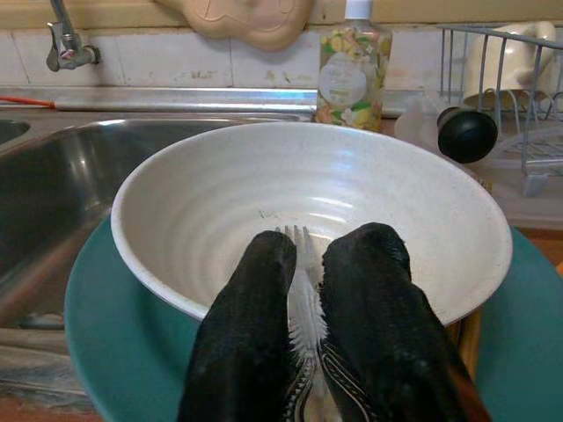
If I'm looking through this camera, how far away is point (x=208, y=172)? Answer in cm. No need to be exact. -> 20
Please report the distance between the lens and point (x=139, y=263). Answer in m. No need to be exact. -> 0.12
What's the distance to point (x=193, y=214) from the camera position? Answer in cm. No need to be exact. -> 20
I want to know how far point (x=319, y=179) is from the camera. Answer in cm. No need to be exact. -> 23
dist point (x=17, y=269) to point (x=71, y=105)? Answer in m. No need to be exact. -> 0.28
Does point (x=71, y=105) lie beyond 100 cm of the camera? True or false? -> false
